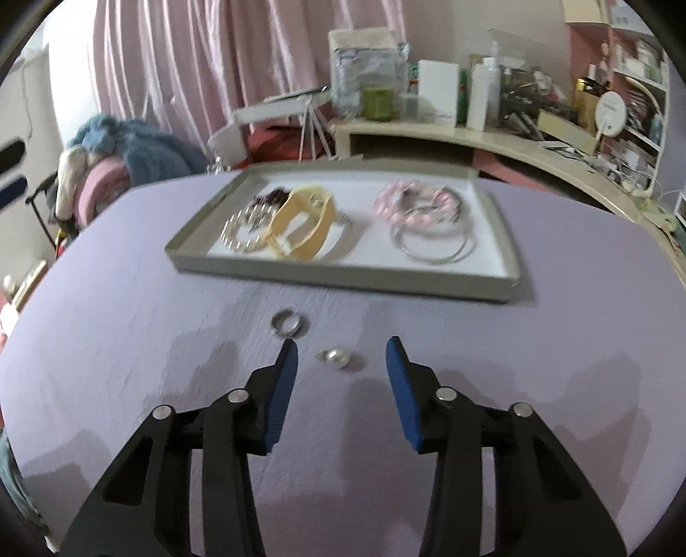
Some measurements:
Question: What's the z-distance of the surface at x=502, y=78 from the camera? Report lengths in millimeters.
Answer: About 552 mm

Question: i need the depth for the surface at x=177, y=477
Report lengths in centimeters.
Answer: About 4.7 cm

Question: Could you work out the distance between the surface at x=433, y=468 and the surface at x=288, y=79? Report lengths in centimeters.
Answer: About 109.4 cm

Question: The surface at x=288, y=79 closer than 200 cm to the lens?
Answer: Yes

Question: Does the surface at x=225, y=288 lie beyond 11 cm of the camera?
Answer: Yes

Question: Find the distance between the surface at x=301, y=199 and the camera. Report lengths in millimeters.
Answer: About 239 mm

